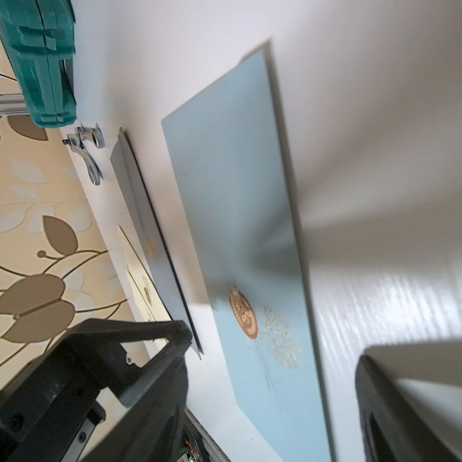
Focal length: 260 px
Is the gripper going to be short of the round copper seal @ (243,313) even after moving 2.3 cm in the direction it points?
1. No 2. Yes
2. Yes
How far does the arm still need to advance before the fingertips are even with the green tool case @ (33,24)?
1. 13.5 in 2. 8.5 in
2. 8.5 in
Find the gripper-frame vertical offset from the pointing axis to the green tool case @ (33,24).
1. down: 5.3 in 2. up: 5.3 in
2. up: 5.3 in
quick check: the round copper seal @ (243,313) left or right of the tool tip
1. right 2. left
2. left
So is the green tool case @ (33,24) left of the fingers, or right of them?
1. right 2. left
2. left
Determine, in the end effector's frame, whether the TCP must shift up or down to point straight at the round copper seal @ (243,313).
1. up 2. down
2. down
